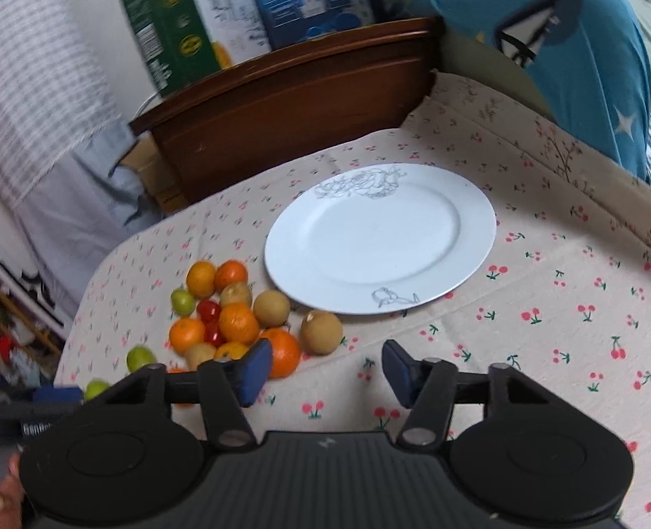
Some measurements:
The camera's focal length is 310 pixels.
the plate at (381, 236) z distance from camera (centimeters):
27.3
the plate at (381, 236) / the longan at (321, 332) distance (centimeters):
11.5
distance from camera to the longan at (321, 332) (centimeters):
19.5
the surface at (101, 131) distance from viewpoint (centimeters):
53.7
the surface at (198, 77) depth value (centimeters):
36.6
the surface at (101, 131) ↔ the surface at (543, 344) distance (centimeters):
83.1
